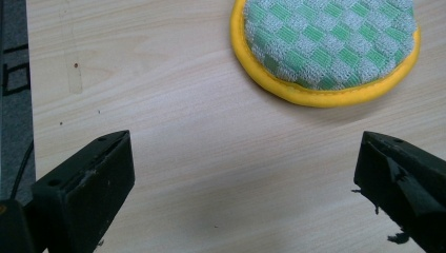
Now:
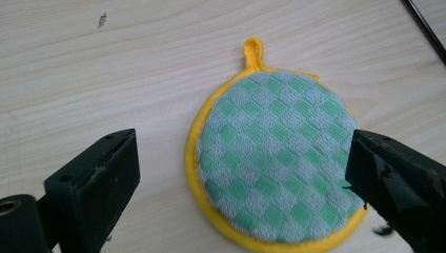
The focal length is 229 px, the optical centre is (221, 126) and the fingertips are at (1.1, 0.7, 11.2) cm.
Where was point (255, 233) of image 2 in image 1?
[303, 73]
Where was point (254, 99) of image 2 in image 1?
out of view
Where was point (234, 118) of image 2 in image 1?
out of view
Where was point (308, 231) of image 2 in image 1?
[356, 70]
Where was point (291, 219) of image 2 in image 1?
[340, 60]
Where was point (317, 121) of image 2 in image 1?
out of view
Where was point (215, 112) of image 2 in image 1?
out of view
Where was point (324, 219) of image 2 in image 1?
[371, 61]
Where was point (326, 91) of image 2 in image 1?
out of view
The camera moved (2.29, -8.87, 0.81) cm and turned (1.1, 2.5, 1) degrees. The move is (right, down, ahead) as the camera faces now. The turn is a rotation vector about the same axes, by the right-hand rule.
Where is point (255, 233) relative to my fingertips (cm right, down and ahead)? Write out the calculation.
Same point in image 1: (303, 73)
Lens distortion: small
Corrected for the turn = (303, 73) rotated by (-1.1, -2.5, -1) degrees = (291, 77)
Disparity in y = 77 − 233 = -156 px
Pixels from centre = 77 − 126 = -49 px
Depth = (focal length × move down − pixels from centre × move ahead) / disparity = (229 × (-8.87) − (-49) × 0.81) / (-156) = (-2031.23 − (-39.69)) / (-156) = -1991.54 / (-156) = 12.8 cm
Right of the camera = (x − centre x) × depth / focal length = (255 − 221) × 12.8 / 229 = 1.9 cm
Down from the camera = (y − centre y) × depth / focal length = (233 − 126) × 12.8 / 229 = 6.0 cm
From the fingertips = (right, down, depth) − fingertips = (1.9, 6.0, 12.8) − (1.1, 0.7, 11.2) = (0.8, 5.3, 1.6) cm
Between the fingers? no
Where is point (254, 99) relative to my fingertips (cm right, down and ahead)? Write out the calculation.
Same point in image 1: out of view, so can't triangulate
Depth ≈ 14.7 cm
Right of the camera = (x − centre x) × depth / focal length = (254 − 221) × 14.7 / 229 = 2.1 cm
Down from the camera = (y − centre y) × depth / focal length = (99 − 126) × 14.7 / 229 = -1.7 cm
From the fingertips = (right, down, depth) − fingertips = (2.1, -1.7, 14.7) − (1.1, 0.7, 11.2) = (1.0, -2.4, 3.5) cm
Between the fingers? no
